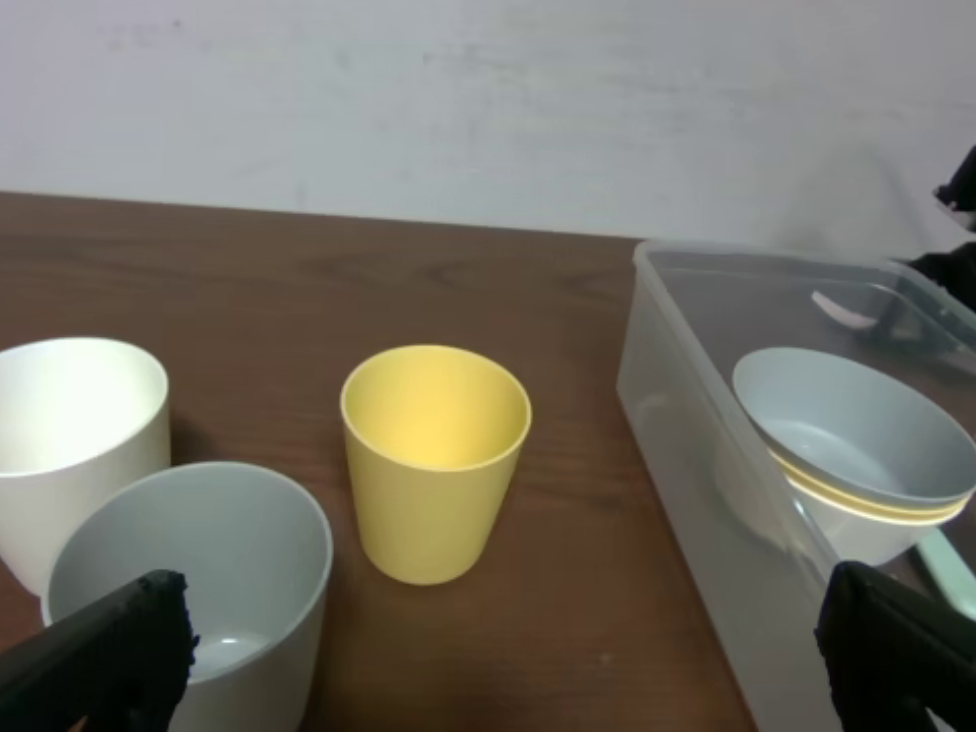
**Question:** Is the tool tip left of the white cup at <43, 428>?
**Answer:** no

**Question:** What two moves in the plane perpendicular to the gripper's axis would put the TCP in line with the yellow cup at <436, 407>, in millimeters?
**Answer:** left 26 millimeters, down 77 millimeters

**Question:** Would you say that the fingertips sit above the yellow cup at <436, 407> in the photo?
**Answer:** no

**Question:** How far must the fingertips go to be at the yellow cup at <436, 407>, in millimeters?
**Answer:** about 208 millimeters

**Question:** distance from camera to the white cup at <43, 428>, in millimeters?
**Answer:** about 266 millimeters

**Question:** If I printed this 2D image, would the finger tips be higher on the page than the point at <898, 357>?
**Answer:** no

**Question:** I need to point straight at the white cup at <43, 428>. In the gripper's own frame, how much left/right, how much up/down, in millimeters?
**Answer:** left 182 millimeters, down 67 millimeters

